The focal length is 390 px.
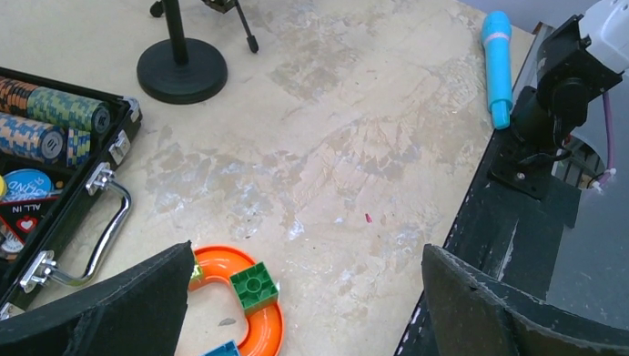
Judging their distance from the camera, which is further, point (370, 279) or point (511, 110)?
point (511, 110)

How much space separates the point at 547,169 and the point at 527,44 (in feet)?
0.963

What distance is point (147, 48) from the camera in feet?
1.672

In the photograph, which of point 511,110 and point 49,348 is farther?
point 511,110

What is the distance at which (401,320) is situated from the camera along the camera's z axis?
14.28 inches

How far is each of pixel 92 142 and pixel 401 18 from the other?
19.72 inches

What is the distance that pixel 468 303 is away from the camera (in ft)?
0.321

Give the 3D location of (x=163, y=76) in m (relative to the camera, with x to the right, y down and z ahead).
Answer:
(-0.185, -0.123, 0.486)

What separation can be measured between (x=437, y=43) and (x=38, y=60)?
21.98 inches

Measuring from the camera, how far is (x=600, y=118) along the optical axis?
55.3 centimetres

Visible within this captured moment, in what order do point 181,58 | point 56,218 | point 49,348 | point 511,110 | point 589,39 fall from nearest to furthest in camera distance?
point 49,348 < point 56,218 < point 589,39 < point 181,58 < point 511,110

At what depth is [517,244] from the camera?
0.417 metres

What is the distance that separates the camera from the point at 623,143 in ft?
1.745

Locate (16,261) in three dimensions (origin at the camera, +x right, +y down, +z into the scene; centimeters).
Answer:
(-23.6, 6.6, 31.3)

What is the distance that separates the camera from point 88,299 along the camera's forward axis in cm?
9.1

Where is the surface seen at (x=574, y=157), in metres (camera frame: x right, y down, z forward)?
(0.344, -0.027, 0.502)

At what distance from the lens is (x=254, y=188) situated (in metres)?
0.426

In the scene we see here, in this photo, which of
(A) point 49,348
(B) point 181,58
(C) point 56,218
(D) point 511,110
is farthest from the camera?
(D) point 511,110

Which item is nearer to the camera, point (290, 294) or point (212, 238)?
point (290, 294)

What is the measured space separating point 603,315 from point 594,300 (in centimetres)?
1.5

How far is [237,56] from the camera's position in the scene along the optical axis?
0.544 meters

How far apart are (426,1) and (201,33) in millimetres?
396

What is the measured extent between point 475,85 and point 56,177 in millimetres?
543
